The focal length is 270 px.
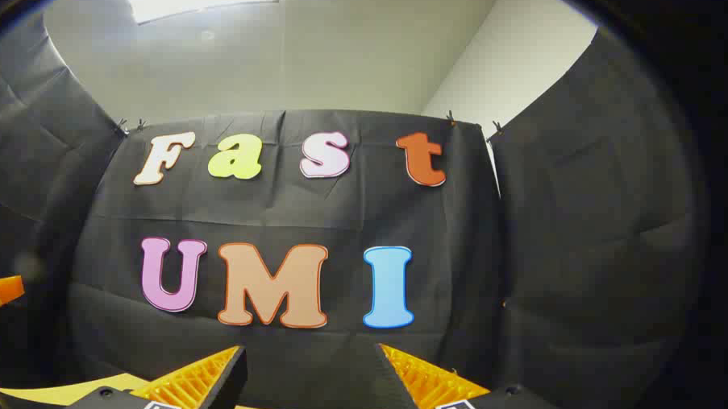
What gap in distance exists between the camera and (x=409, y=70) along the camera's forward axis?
2365mm

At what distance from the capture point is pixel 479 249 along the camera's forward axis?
89.2cm

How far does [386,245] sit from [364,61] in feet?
7.24

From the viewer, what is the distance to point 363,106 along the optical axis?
2.83m

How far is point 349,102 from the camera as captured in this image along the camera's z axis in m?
2.75

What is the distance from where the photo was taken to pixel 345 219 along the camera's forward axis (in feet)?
2.85

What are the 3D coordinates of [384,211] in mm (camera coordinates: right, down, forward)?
(73, 23, 908)

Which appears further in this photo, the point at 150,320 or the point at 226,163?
the point at 226,163

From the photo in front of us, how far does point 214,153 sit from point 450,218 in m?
0.97

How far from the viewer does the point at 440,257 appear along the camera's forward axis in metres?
0.85

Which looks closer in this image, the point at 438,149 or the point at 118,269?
the point at 118,269

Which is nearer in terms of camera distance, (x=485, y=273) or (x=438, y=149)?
(x=485, y=273)

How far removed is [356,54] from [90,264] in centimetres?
262.8

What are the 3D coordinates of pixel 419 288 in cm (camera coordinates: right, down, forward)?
(18.5, 28.7, 78.6)

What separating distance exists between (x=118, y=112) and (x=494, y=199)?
3.50 meters

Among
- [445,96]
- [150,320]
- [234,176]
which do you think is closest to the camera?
[150,320]

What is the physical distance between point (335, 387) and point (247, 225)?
0.66 meters

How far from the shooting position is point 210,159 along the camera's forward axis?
3.139 ft

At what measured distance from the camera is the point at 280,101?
2.57 metres

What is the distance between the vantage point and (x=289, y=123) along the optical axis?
3.612 feet

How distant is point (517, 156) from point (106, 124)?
219.6 cm

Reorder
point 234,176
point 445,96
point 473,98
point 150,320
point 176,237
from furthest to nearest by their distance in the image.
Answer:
point 445,96 → point 473,98 → point 234,176 → point 176,237 → point 150,320

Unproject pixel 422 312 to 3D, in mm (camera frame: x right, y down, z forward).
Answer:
(195, 363, 746)
